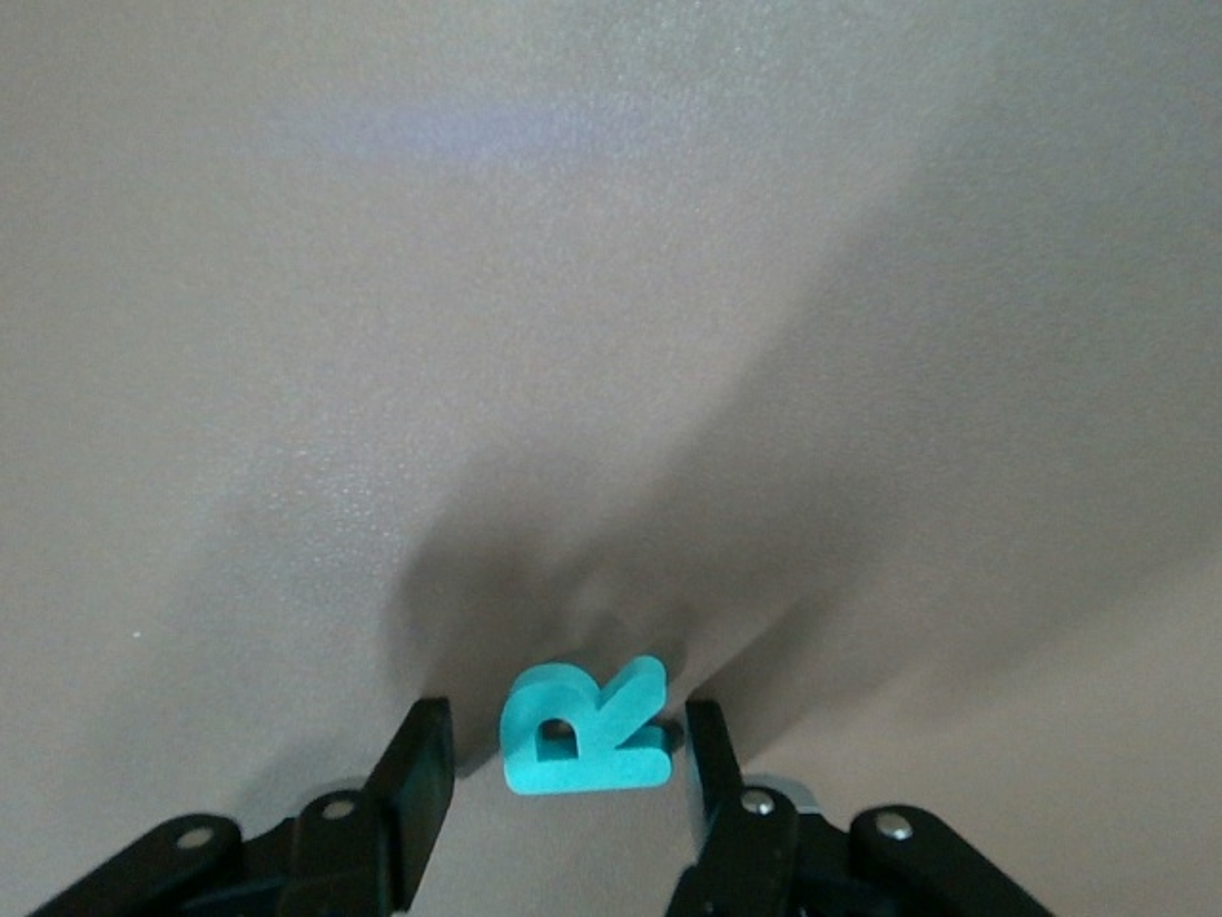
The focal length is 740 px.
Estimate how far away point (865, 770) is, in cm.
15.9
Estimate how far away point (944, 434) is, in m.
0.142
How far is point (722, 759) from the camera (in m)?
0.128
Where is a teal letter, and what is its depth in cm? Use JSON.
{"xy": [583, 726], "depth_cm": 14.9}
